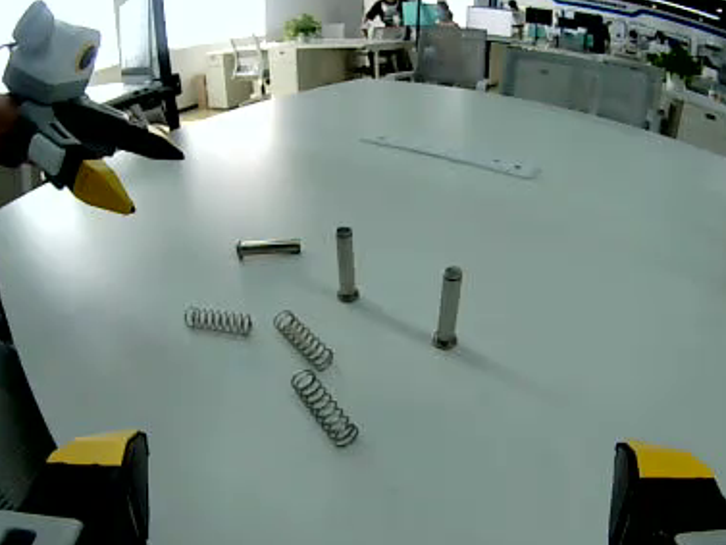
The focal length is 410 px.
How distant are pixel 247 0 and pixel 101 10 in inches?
72.77

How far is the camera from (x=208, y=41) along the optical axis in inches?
155.71

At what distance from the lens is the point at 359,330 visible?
0.944 feet

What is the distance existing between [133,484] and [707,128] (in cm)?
313.2

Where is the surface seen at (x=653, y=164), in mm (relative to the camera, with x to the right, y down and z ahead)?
(536, -192, 594)

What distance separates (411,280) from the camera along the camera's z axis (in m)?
0.334

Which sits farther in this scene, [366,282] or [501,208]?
[501,208]

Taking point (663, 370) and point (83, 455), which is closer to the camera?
point (83, 455)

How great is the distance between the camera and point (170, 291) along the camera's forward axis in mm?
326

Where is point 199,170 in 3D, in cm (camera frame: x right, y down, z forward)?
(-24.8, -15.2, 56.9)

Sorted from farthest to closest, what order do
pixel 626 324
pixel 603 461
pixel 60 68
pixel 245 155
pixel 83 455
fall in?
pixel 245 155
pixel 626 324
pixel 60 68
pixel 603 461
pixel 83 455

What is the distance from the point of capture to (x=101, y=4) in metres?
2.768

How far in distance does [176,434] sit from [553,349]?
252mm

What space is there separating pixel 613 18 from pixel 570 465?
6205mm

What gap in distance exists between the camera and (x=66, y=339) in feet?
0.887

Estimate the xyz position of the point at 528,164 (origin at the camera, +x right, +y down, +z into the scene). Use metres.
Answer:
(0.247, -0.159, 0.557)

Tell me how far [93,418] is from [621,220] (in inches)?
21.56

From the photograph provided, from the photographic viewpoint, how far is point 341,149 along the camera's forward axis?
2.029 ft

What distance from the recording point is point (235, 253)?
0.373 meters

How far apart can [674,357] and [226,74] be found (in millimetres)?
4777

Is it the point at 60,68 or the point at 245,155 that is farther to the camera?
the point at 245,155

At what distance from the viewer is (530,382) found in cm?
24.0

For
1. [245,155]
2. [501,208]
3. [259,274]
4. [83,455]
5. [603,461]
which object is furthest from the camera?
[245,155]
